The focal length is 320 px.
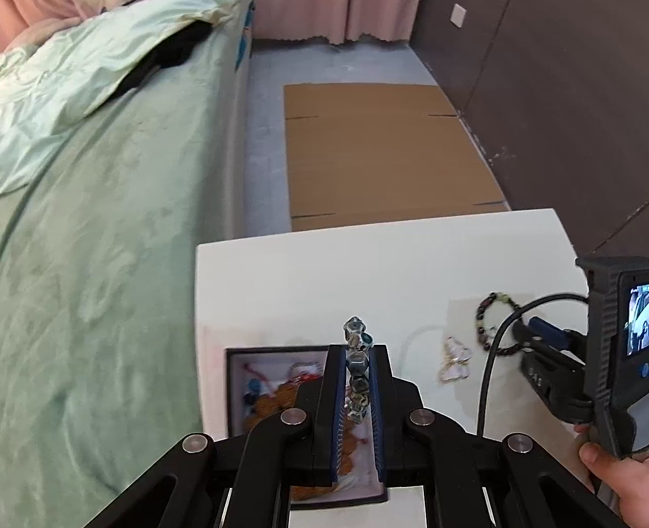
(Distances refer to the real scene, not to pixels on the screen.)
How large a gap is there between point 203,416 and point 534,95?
3.319 feet

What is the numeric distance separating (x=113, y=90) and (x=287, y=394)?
0.597 metres

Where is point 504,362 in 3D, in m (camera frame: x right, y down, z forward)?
(0.170, 0.094, 0.259)

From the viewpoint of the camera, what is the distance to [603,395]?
12.2cm

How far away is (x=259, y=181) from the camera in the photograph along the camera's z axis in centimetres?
91.9

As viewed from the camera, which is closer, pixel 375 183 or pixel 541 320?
pixel 541 320

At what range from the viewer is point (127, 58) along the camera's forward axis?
1.418ft

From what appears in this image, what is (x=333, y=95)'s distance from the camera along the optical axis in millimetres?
1125

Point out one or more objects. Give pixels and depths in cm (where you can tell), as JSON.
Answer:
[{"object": "dark wall", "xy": [612, 93]}, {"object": "black-rimmed jewelry box", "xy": [236, 378], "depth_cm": 21.5}, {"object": "blue-grey beaded bracelet", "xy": [356, 368]}]

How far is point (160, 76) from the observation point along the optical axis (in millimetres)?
486

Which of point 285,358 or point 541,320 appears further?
point 541,320

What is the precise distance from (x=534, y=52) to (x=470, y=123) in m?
0.433

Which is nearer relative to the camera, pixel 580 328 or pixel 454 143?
pixel 580 328

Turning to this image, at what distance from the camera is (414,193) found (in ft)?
2.965

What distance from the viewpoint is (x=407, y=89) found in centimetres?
116.9

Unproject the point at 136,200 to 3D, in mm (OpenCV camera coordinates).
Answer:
(-235, -79, 343)

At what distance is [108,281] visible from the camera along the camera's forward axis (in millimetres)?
291

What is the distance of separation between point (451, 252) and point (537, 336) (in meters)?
0.123
